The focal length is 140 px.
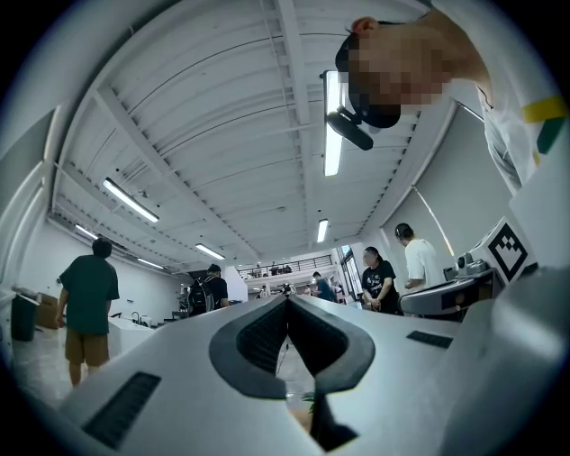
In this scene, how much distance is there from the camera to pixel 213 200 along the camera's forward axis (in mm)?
2176

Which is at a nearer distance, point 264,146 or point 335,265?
point 264,146

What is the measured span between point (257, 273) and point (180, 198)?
3214mm

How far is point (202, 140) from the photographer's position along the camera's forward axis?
127.6 cm

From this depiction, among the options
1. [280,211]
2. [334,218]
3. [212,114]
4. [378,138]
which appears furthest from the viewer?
[334,218]

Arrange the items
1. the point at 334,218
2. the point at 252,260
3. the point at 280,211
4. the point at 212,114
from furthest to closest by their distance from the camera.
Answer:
the point at 252,260 > the point at 334,218 > the point at 280,211 > the point at 212,114

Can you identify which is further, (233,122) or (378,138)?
(378,138)

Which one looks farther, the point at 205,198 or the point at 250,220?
the point at 250,220

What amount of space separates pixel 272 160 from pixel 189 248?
3.662 metres

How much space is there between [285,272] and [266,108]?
413.4 cm

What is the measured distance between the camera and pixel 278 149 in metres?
1.576

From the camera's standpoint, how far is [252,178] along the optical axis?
193.2 centimetres

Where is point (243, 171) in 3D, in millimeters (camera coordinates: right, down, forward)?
(-589, -801, 1795)

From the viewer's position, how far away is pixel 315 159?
5.788 feet

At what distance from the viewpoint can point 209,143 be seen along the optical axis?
133.6 centimetres

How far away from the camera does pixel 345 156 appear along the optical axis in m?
1.753

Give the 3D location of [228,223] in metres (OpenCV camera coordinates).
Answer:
(-1.248, -0.109, 2.845)

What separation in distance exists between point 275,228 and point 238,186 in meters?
1.562

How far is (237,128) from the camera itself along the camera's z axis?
1258 mm

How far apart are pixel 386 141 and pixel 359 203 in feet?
5.024

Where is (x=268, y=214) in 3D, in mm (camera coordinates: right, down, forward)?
(-341, -275, 2811)

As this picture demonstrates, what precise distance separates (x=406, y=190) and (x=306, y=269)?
11.374 ft

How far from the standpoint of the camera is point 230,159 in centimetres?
158.2
